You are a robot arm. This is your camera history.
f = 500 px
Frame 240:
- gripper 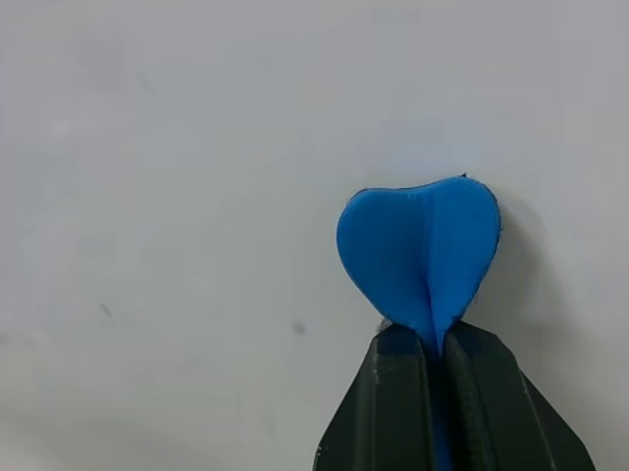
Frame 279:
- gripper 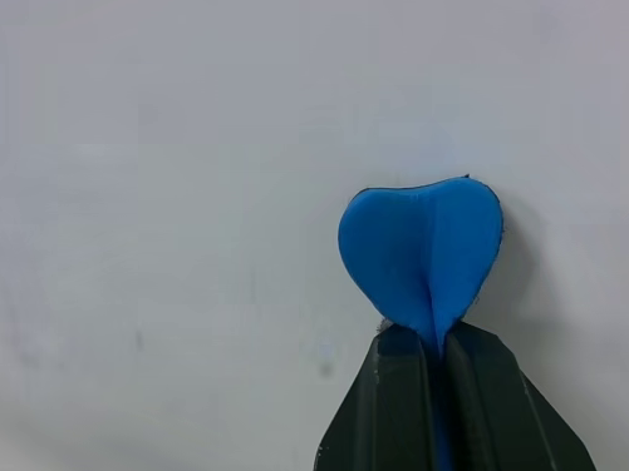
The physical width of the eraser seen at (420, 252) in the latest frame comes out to 2.8 cm.
